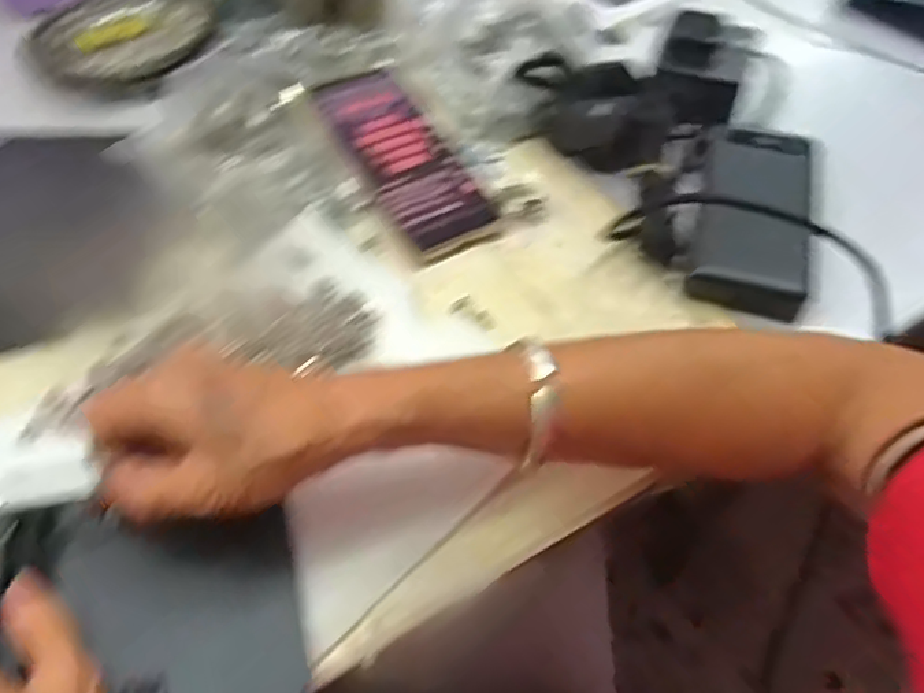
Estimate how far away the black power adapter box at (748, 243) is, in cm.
50.6
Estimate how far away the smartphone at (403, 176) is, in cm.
53.6
